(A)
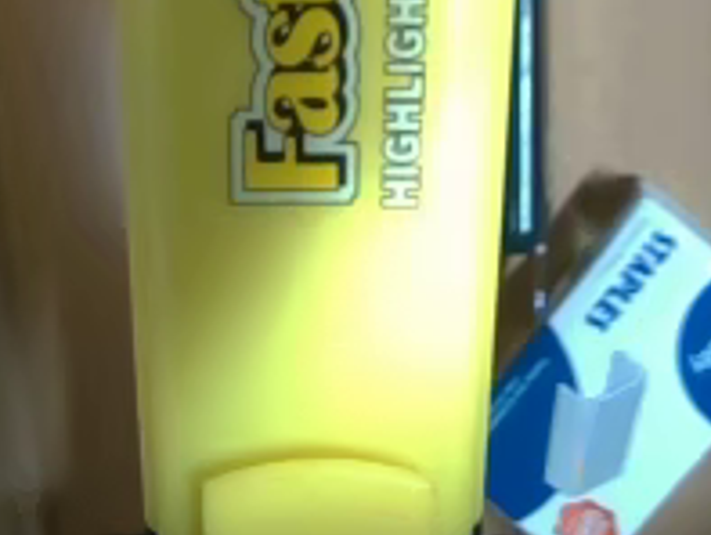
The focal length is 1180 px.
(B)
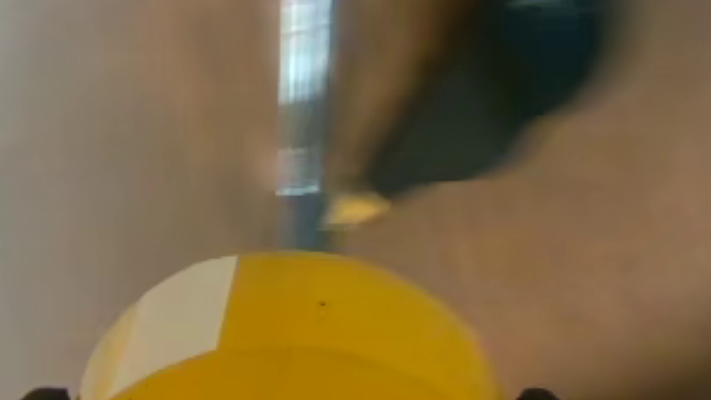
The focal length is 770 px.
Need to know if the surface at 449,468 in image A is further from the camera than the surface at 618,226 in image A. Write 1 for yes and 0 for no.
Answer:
0
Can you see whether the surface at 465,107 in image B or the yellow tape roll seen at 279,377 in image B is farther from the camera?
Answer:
the surface at 465,107 in image B
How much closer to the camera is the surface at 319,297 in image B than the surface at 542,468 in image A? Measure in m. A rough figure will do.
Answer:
0.09 m
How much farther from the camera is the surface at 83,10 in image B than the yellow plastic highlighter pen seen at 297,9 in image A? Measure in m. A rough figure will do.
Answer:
0.12 m
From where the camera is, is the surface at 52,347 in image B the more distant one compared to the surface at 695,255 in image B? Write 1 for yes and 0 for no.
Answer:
0
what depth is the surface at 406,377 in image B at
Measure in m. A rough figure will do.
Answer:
roughly 0.07 m
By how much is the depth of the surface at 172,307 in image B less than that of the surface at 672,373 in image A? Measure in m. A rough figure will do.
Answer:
0.09 m
